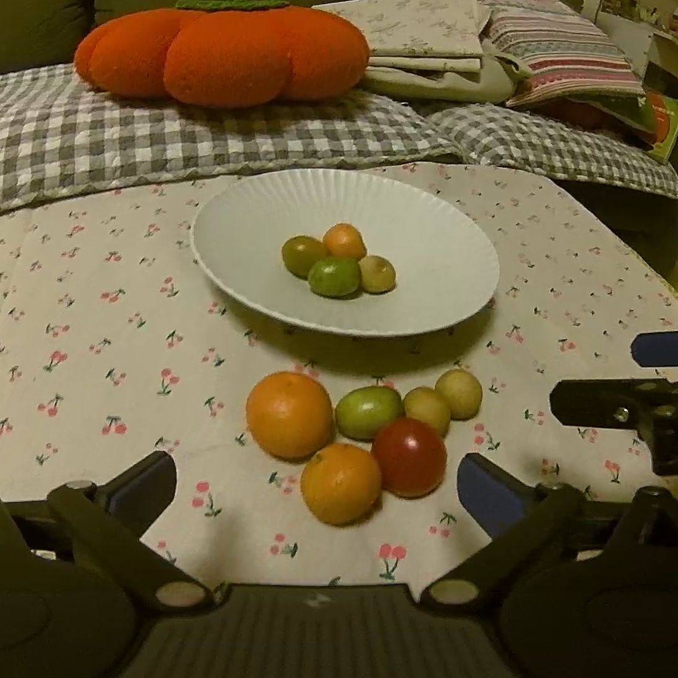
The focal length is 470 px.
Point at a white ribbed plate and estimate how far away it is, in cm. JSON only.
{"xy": [445, 262], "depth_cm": 32.6}
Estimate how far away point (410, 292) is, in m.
0.311
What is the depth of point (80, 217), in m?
0.370
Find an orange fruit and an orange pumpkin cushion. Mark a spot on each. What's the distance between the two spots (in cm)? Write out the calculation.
Orange fruit: pixel (290, 412), depth: about 20.8 cm
Orange pumpkin cushion: pixel (217, 60), depth: about 37.8 cm
Offset in the image plane: about 31.7 cm
Depth offset = 37.8 - 20.8 = 17.0 cm
Distance = sqrt(offset in the image plane^2 + depth offset^2) = sqrt(31.7^2 + 17.0^2) = 36.0 cm
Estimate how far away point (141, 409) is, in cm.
23.7
